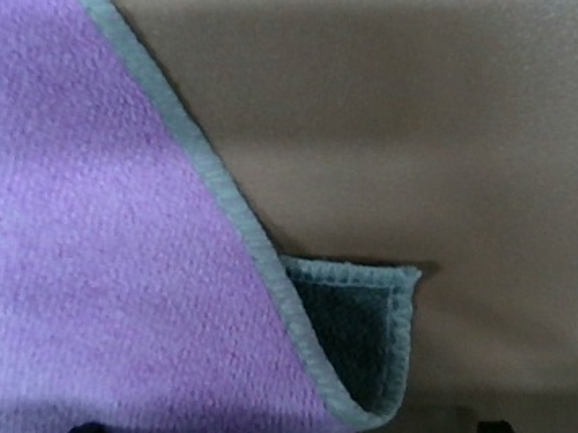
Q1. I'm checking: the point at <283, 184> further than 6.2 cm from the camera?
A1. Yes

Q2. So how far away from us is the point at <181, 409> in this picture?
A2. Roughly 14.9 cm

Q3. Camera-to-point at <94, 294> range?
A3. Roughly 15.1 cm

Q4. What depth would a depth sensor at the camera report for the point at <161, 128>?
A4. Roughly 14.1 cm

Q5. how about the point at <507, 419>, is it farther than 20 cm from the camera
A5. No

